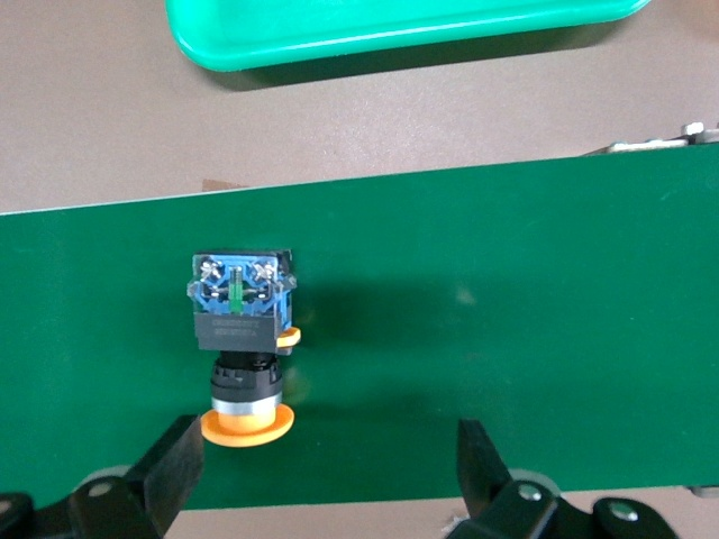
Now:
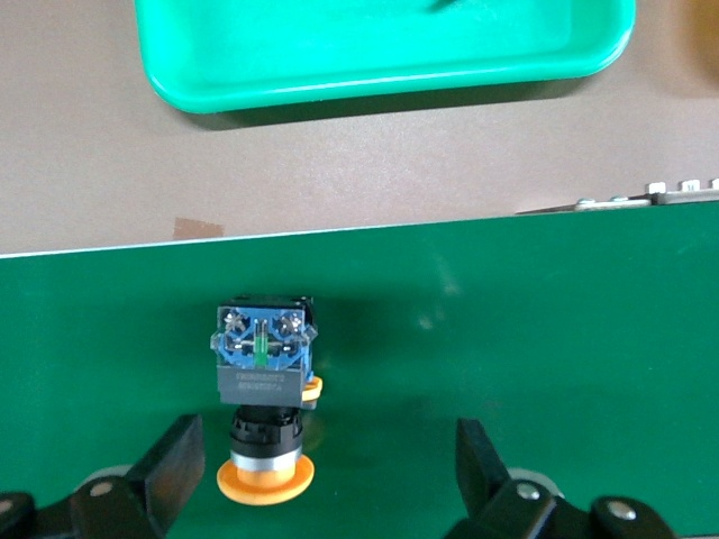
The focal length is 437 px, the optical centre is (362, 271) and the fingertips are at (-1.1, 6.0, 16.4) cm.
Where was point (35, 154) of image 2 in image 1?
[67, 120]
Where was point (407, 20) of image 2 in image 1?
out of view
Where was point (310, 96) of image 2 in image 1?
[334, 50]
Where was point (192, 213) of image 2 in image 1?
[219, 175]
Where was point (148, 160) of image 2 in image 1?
[176, 122]
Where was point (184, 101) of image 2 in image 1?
[209, 59]
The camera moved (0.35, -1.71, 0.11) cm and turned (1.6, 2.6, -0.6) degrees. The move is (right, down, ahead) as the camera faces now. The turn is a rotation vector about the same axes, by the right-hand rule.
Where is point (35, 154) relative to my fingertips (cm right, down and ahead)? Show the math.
Match in image 1: (67, 120)
Lens distortion: small
Without the rotation = (67, 120) rotated by (-1.6, -2.6, 0.6) degrees = (42, 126)
Shift in y = 126 − 154 = -28 px
Pixels from centre = 126 − 271 = -145 px
Depth = (focal length × move down − pixels from centre × move ahead) ÷ shift = (437 × (-1.71) − (-145) × 0.11) ÷ (-28) = (-747.27 − (-15.95)) ÷ (-28) = -731.32 ÷ (-28) = 26.1 cm
Right of the camera ≈ -19.8 cm
Down from the camera ≈ -7.1 cm
Offset = (right, down, depth) − fingertips = (-19.8, -7.1, 26.1) − (-1.1, 6.0, 16.4) = (-18.7, -13.1, 9.7) cm
Between the fingers? no
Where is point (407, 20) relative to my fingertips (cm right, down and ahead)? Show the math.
Match in image 1: out of view, so can't triangulate
Estimated depth ≈ 24.1 cm
Right of the camera ≈ 2.5 cm
Down from the camera ≈ -14.0 cm
Offset = (right, down, depth) − fingertips = (2.5, -14.0, 24.1) − (-1.1, 6.0, 16.4) = (3.6, -20.0, 7.7) cm
Between the fingers? no
